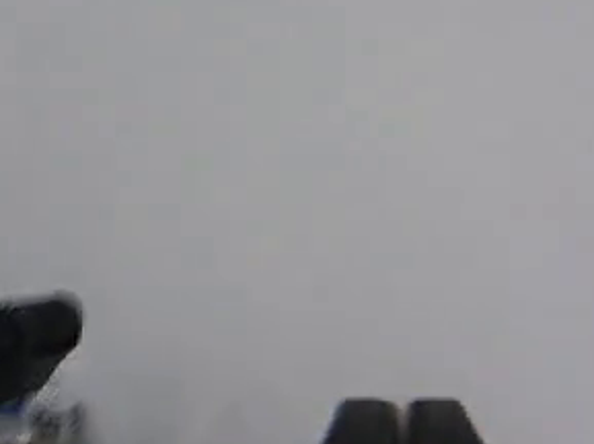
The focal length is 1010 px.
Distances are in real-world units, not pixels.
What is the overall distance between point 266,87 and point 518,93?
0.290m

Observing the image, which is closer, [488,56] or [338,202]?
[488,56]

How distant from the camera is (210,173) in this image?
1.069 metres

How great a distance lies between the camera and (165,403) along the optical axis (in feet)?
3.852

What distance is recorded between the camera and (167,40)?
1.081m

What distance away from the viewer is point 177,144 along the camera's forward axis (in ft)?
3.590

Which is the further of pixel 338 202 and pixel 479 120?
pixel 338 202

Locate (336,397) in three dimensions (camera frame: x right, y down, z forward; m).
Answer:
(0.039, 0.173, 1.002)

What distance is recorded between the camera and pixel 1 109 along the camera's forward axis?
1.280m

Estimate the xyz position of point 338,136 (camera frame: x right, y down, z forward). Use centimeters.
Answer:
(3.9, -8.0, 95.0)

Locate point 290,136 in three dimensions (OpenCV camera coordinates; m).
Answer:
(-0.006, -0.084, 0.992)

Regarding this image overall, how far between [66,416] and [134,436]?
12.3 cm

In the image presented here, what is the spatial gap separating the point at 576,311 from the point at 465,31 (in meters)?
0.246

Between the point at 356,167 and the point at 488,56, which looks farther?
the point at 356,167

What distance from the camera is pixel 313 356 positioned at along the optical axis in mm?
1016

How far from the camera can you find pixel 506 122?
2.671ft

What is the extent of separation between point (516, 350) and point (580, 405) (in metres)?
0.071

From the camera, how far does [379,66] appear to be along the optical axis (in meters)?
0.900

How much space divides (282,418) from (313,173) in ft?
0.858

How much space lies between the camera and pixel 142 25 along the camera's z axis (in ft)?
3.611

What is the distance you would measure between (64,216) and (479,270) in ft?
1.855

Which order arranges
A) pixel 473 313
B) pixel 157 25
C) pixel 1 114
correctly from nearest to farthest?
pixel 473 313 < pixel 157 25 < pixel 1 114

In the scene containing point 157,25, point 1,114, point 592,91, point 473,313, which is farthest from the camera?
point 1,114
